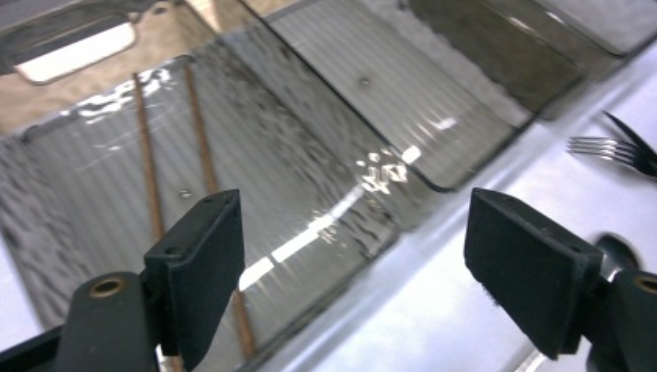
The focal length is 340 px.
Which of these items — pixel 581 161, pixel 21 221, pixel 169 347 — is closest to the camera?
pixel 169 347

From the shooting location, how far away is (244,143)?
0.276 metres

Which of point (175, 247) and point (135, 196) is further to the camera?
point (135, 196)

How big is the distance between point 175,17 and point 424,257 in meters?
0.276

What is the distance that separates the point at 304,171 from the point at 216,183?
0.069 metres

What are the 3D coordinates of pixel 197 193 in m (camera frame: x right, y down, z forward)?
(-0.098, 0.005, 0.254)

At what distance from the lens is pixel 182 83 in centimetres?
29.9

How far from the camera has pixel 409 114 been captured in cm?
30.0

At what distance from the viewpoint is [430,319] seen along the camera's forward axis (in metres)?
0.226

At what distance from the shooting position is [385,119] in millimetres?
295

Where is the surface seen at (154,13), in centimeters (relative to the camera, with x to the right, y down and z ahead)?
(-14.1, -13.9, 27.2)

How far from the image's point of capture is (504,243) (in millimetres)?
84

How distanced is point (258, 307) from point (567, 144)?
29.2cm

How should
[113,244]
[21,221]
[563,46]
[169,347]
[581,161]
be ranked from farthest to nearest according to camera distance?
[581,161] > [563,46] > [113,244] > [21,221] > [169,347]

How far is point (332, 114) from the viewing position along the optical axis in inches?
8.98

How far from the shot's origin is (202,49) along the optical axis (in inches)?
10.70

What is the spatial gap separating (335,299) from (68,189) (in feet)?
0.694

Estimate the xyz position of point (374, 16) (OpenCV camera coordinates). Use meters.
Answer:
(0.048, -0.178, 0.355)

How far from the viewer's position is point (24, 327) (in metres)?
0.207

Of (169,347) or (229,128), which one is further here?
(229,128)

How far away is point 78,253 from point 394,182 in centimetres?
20.9

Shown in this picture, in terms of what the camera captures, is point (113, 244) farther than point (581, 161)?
No

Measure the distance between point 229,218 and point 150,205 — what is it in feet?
0.618
